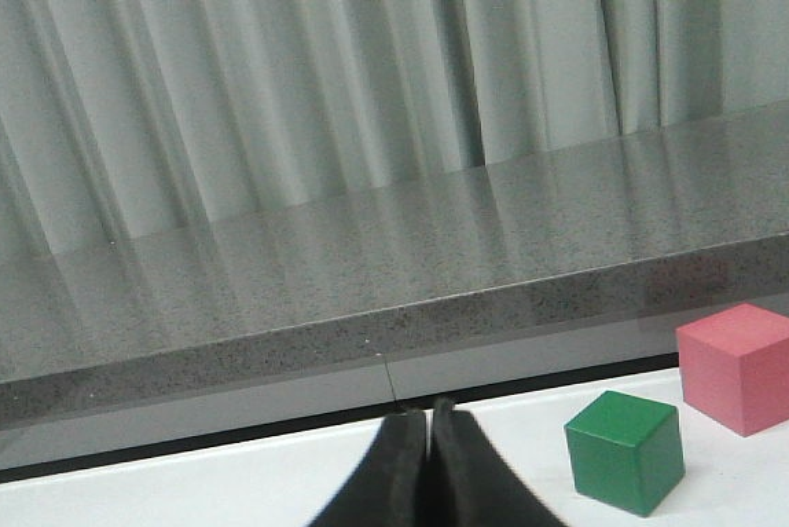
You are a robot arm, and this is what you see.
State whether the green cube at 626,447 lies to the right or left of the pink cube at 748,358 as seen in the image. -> left
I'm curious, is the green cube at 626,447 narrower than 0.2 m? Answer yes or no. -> yes
